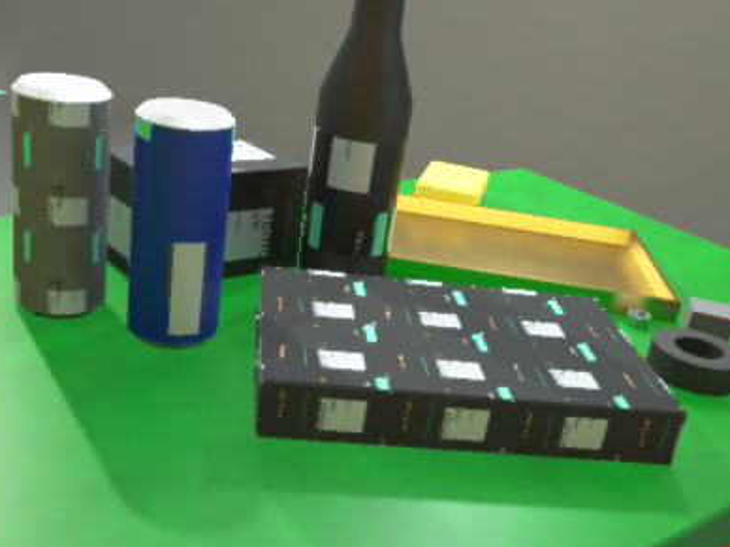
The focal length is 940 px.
1. What distance is the can near (x=61, y=194) from the camera at?
20.7 inches
2. Depth-wise, which is further back, the book near (x=454, y=371) or the tray near (x=527, y=254)?
the tray
3. what depth is the spot at (x=437, y=188) at
33.7 inches
4. Depth to the spot at (x=437, y=286), please.
23.8 inches
